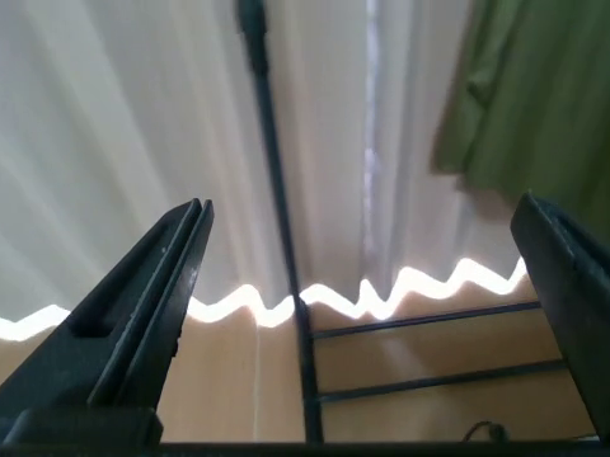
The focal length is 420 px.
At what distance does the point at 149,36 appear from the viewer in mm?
610

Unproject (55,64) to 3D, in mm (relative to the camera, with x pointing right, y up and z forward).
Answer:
(-402, 265, 673)

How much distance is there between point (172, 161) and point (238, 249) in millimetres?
291

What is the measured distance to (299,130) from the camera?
77.8 cm

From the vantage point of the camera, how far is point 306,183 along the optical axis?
874 mm

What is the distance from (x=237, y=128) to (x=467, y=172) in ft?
1.401

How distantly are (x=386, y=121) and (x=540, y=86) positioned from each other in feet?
0.783

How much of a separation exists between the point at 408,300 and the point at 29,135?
0.917 metres

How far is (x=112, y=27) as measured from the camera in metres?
0.588

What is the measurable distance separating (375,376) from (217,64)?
75.9 centimetres

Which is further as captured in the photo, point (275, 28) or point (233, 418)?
point (233, 418)

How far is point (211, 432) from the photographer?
934 millimetres

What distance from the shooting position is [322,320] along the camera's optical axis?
3.588 ft

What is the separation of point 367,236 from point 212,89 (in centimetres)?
46.4

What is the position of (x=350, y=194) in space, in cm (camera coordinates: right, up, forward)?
(9.1, 7.2, 84.4)

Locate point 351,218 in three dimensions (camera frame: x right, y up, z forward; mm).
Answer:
(99, 23, 892)

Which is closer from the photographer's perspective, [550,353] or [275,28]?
[275,28]

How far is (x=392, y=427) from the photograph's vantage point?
2.917ft

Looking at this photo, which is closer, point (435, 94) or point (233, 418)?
point (435, 94)

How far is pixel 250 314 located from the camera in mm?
1138

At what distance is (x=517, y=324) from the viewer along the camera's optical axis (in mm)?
1018
